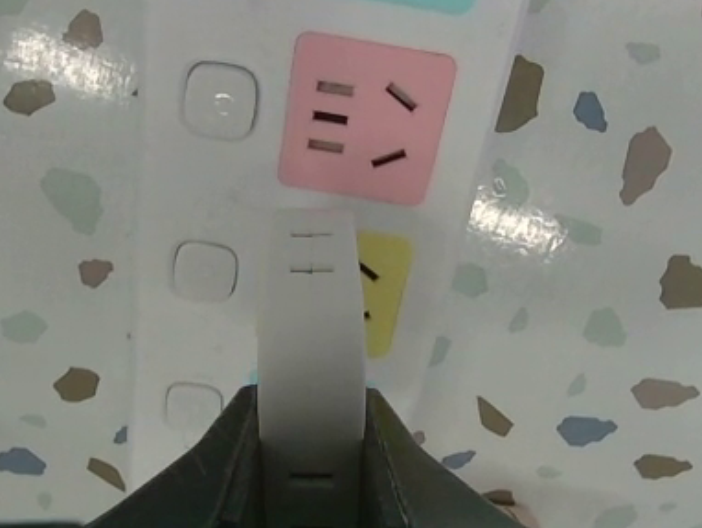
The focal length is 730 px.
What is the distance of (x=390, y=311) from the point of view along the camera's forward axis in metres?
0.180

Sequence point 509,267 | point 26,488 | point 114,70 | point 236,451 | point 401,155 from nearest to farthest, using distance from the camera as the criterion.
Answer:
point 236,451 → point 401,155 → point 114,70 → point 509,267 → point 26,488

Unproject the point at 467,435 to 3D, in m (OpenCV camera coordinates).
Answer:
(0.038, 0.056, 0.235)

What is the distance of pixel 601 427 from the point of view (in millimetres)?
235

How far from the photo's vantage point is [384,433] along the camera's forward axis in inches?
4.46

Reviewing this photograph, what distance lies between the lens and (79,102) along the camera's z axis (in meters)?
0.186

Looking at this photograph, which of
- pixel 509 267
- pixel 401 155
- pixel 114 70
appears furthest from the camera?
pixel 509 267

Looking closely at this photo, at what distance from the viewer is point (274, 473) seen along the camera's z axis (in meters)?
0.109

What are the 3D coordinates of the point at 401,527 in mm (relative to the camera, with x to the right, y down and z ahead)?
(5, 29, 77)

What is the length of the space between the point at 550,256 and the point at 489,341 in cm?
3.2

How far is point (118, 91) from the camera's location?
185 mm

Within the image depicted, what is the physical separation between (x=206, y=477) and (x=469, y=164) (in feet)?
0.318

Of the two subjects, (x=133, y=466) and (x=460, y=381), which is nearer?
(x=133, y=466)

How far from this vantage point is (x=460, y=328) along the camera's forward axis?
0.714 feet

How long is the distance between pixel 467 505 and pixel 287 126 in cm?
9.8

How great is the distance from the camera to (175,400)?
19.1cm

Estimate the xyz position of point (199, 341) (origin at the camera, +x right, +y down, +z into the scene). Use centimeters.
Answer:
(-3.9, 2.0, 18.3)

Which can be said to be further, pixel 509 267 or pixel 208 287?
pixel 509 267

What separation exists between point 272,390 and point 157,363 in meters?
0.088

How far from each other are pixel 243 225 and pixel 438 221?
0.045 metres

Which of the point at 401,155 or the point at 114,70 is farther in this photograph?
the point at 114,70

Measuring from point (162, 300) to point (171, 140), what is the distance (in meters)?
0.041

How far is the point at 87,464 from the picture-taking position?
0.785 ft
